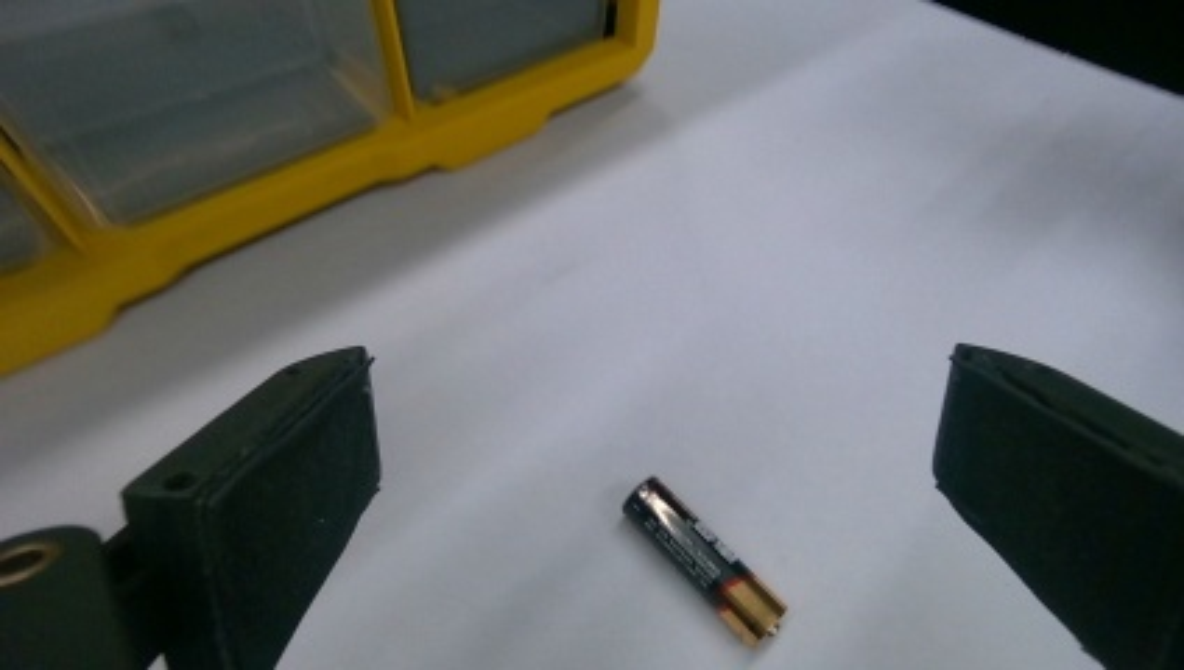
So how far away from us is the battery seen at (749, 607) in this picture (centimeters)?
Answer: Close to 15.3 centimeters.
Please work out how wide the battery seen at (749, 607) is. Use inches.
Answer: Something like 0.5 inches.
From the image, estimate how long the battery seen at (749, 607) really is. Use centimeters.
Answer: Looks like 5.0 centimeters.
